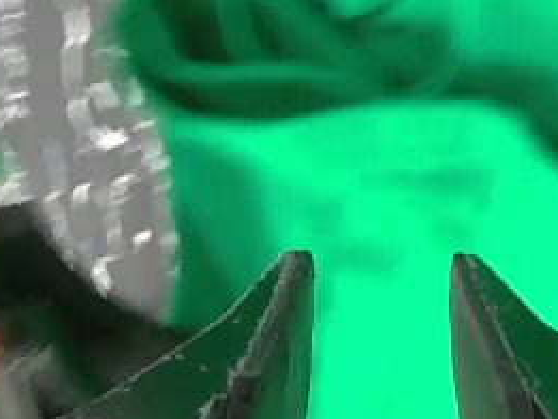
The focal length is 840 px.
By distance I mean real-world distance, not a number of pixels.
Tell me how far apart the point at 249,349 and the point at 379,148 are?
0.120 metres

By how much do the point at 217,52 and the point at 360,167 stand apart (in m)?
0.056

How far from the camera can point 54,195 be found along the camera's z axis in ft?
1.368

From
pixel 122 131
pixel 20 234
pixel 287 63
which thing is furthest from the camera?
pixel 122 131

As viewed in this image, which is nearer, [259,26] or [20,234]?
[259,26]

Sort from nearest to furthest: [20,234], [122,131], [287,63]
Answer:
1. [287,63]
2. [20,234]
3. [122,131]

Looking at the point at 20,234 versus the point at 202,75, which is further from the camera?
the point at 20,234

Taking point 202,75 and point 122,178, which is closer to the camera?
point 202,75

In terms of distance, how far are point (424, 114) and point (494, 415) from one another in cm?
12.2

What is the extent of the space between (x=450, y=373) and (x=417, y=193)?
60 mm

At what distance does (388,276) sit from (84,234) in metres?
0.208

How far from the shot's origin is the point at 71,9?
0.331 metres

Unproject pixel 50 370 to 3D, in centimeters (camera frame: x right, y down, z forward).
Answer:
(-6.1, 4.3, 23.7)

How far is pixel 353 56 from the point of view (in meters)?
0.221

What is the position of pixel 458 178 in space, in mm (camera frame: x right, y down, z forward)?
(47, -8, 213)

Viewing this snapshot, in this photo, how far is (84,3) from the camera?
323mm

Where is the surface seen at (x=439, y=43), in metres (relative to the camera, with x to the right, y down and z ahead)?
(0.040, -0.041, 0.203)

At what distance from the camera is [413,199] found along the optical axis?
0.740 ft

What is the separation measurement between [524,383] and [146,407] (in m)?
0.038

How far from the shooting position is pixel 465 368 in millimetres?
123

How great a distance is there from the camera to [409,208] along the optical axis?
228 mm

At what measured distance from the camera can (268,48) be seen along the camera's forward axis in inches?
9.21

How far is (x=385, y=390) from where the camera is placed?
27.1 cm
